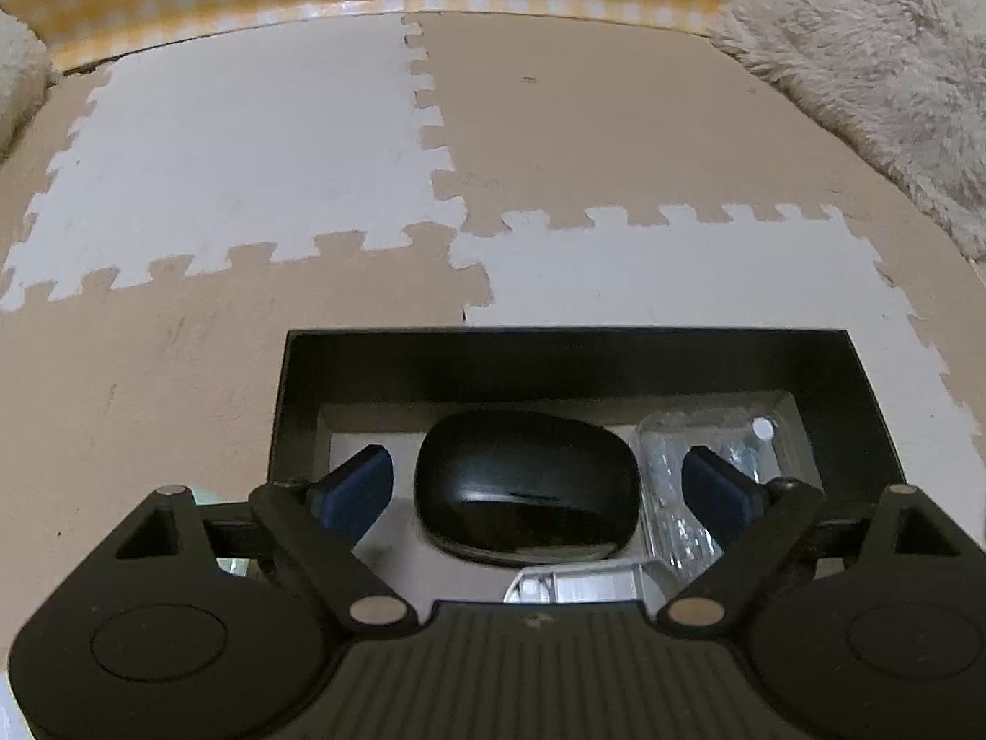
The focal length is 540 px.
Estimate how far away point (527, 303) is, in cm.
25.3
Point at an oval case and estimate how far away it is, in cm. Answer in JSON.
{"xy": [527, 495], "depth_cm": 16.8}
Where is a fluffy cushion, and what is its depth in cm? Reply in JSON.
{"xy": [920, 40], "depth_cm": 32.4}
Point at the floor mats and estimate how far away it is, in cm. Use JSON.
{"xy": [596, 141], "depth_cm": 34.0}
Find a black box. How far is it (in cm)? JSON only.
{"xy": [567, 361], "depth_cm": 17.6}
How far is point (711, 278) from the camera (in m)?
0.284
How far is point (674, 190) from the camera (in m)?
0.323
